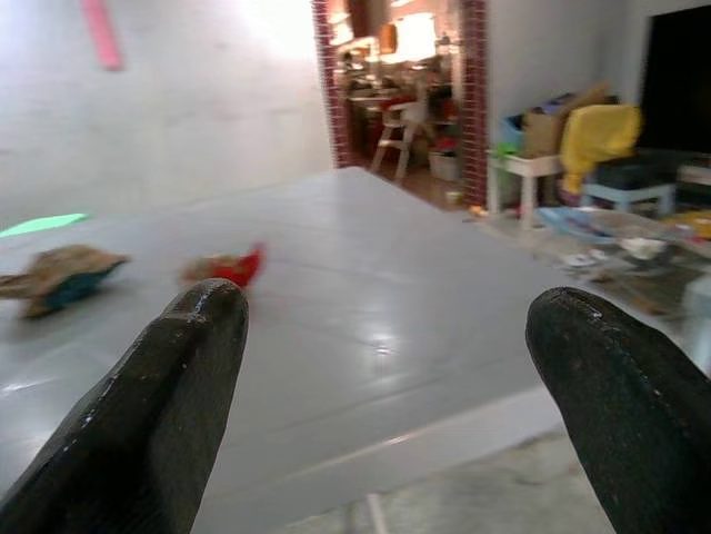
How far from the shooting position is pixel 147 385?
0.062 metres

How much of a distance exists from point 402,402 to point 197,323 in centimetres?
26.6

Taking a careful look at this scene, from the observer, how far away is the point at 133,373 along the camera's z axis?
64 millimetres

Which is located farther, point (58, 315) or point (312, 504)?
point (58, 315)

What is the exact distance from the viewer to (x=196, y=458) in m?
0.071

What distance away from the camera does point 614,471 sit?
7.3 cm

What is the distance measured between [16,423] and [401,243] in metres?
0.443

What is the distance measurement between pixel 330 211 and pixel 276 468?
0.576 meters

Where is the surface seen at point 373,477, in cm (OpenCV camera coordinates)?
(0.9, 13.1, 27.7)

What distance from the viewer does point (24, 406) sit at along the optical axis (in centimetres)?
37.6

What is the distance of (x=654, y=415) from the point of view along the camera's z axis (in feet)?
0.210

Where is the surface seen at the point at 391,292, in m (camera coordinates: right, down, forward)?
(0.034, 0.028, 0.478)

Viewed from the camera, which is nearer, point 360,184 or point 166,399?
point 166,399

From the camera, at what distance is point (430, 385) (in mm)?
333

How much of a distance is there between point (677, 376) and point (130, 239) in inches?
34.84

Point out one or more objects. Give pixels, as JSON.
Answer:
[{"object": "brick-edged doorway", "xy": [333, 82]}]

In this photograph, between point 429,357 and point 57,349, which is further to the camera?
point 57,349

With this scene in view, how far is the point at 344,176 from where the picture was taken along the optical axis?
99.9 cm
